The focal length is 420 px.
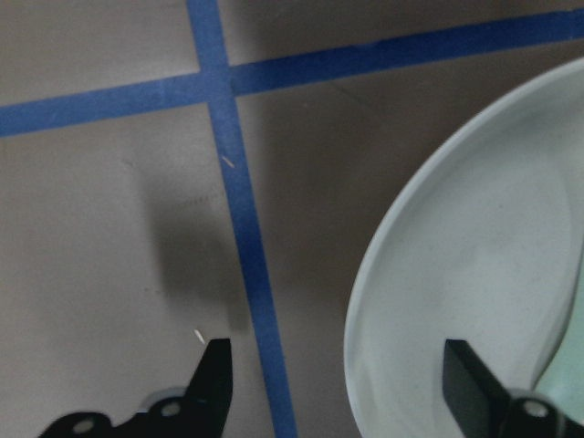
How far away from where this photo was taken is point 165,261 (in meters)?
0.170

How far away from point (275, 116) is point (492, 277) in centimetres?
11.5

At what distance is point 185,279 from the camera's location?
173 mm

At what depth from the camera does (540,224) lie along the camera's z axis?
6.95 inches

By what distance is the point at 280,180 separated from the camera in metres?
0.164

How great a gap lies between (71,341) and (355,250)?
4.90 inches

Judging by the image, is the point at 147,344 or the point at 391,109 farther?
the point at 147,344

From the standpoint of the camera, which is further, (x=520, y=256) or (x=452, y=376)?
(x=520, y=256)

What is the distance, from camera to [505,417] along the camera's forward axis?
109 millimetres

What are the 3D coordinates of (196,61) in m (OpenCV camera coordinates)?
(-0.035, -0.055, 0.149)

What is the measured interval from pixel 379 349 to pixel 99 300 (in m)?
0.120

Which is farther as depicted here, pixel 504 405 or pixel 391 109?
pixel 391 109

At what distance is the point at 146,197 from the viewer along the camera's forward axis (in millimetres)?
162

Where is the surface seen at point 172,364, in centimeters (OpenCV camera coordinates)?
(-5.4, 6.4, 18.4)

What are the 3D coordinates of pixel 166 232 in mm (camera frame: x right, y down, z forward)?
(-51, 6, 166)

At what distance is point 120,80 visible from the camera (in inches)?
5.86

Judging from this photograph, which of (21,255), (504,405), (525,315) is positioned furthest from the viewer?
(525,315)

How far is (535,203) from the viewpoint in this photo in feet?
0.570

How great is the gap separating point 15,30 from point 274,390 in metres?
0.172

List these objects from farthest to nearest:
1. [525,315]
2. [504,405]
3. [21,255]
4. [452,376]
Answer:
[525,315], [21,255], [452,376], [504,405]

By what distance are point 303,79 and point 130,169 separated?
72 mm

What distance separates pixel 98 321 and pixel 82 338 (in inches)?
0.42

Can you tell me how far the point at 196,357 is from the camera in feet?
0.602
